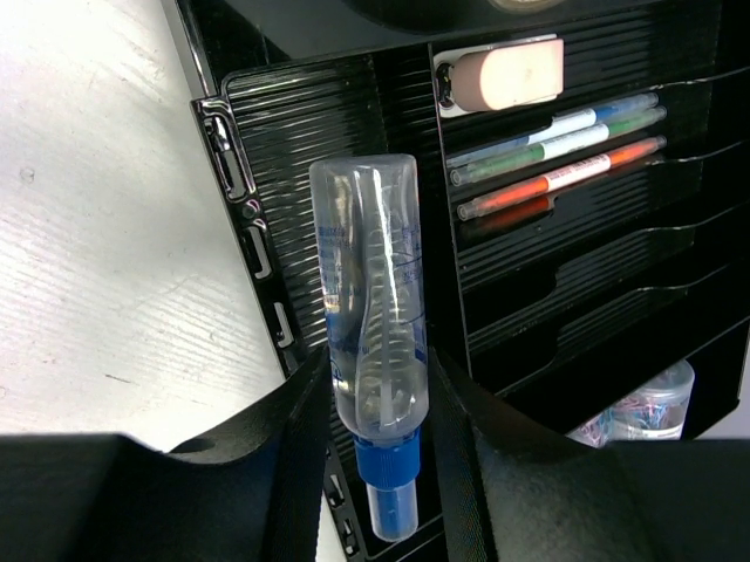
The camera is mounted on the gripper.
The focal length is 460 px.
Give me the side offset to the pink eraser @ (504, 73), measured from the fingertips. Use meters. 0.048 meters to the right
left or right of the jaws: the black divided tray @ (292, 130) left
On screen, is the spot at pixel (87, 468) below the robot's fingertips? yes
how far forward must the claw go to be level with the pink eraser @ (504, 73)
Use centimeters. 9.5 centimeters
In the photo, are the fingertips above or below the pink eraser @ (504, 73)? below
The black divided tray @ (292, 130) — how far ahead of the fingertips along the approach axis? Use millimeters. 83 millimeters
